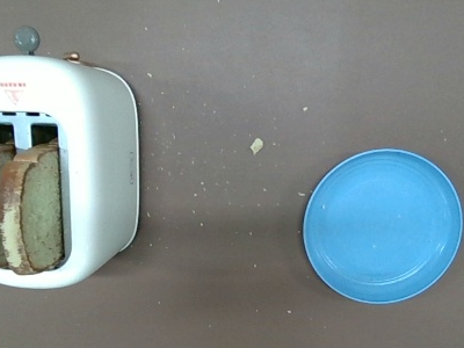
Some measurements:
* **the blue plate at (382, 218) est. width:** 8 in.
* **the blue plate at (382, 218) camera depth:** 23 in.
